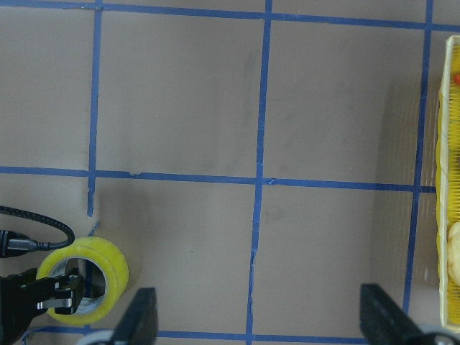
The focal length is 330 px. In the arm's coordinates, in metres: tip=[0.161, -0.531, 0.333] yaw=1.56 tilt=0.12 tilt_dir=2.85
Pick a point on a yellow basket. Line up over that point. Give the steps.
Yellow basket: at (449, 319)
Where the gripper would land: (235, 214)
Gap right in the image ≈ 0.281 m
Gap up in the image ≈ -0.142 m
Image right, in the arm's axes = (cos(yaw), sin(yaw)) = (cos(1.56), sin(1.56)) = (0.011, 1.000)
Image up, in the arm's axes = (-sin(yaw), cos(yaw)) = (-1.000, 0.011)
Move = gap right × image right + gap up × image up = 0.281 × (0.011, 1.000) + (-0.142) × (-1.000, 0.011) = (0.145, 0.279) m
New position = tip + move = (0.161, -0.531) + (0.145, 0.279) = (0.306, -0.252) m
Distance to move = √(0.145² + 0.279²) = 0.314 m
Lined up to begin with (within 0.02 m)? 0.314 ≥ 0.02, so no
